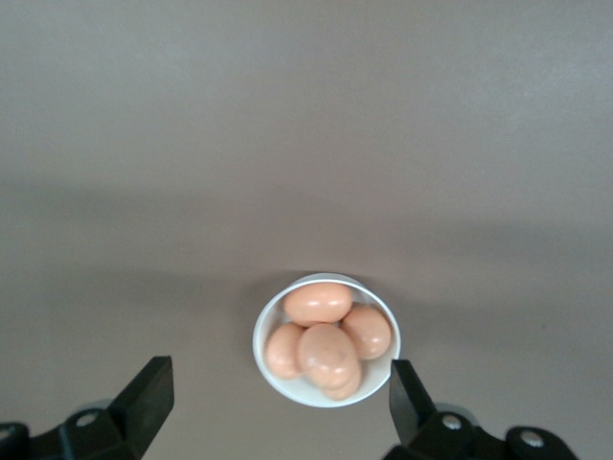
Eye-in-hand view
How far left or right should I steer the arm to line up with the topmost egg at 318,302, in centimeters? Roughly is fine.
Close to 2 centimeters to the right.
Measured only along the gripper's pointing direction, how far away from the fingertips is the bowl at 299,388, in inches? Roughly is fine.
6 inches forward.
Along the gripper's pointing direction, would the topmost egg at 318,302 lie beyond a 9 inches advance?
no
